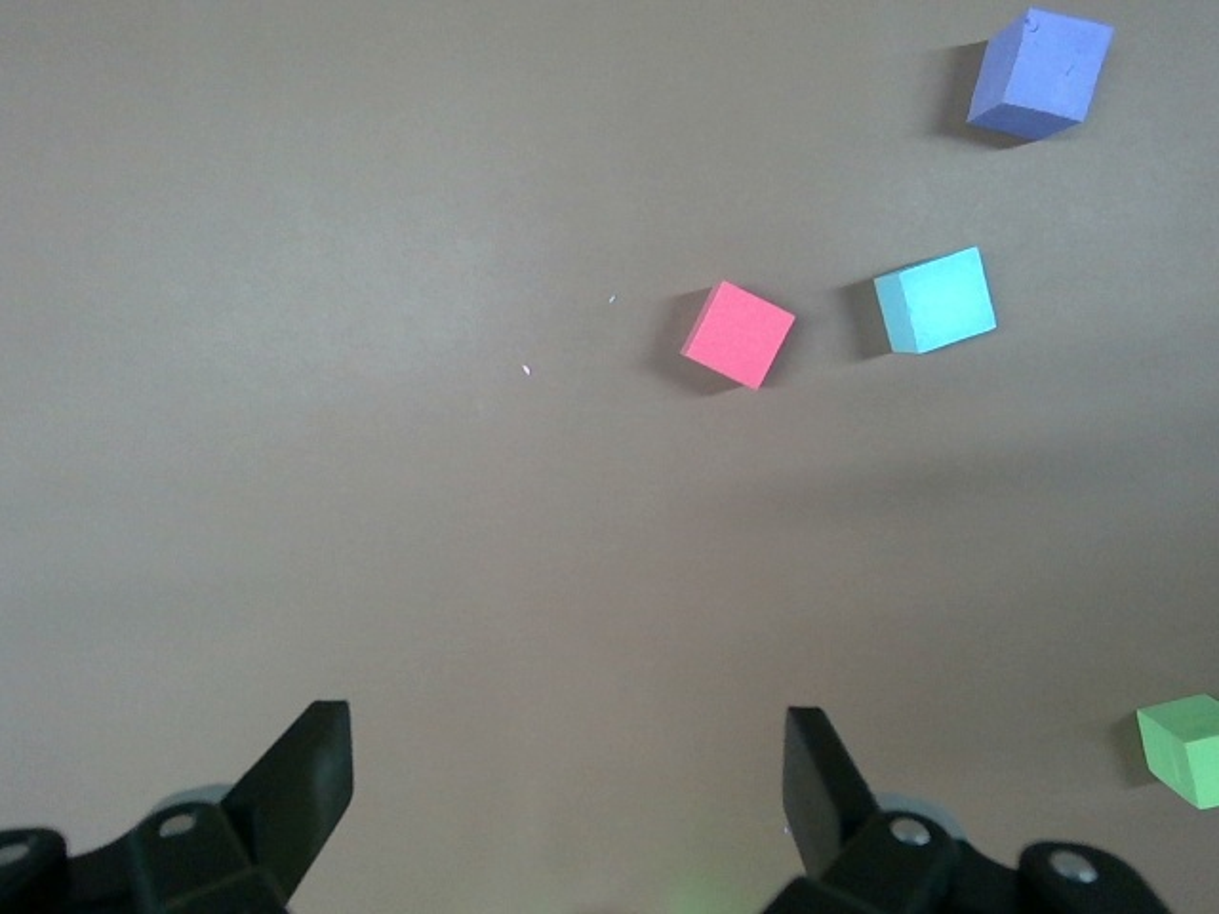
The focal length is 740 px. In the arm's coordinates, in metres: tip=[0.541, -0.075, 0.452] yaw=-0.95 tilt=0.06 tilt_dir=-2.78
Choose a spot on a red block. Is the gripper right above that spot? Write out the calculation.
Red block: at (738, 334)
Going straight down, the gripper lands at: (611, 459)
Error right in the picture ≈ 0.095 m
Error up in the picture ≈ 0.099 m
Picture right, in the arm's axes = (cos(yaw), sin(yaw)) = (cos(-0.95), sin(-0.95)) = (0.582, -0.813)
Picture up, in the arm's axes = (-sin(yaw), cos(yaw)) = (0.813, 0.582)
Move = error right · picture right + error up · picture up = 0.095 · (0.582, -0.813) + 0.099 · (0.813, 0.582) = (0.136, -0.020) m
Target = tip + move = (0.541, -0.075) + (0.136, -0.020) = (0.677, -0.095) m
Length of the move = √(0.136² + (-0.020)²) = 0.137 m
Lined up (within 0.02 m)? 0.137 ≥ 0.02, so no
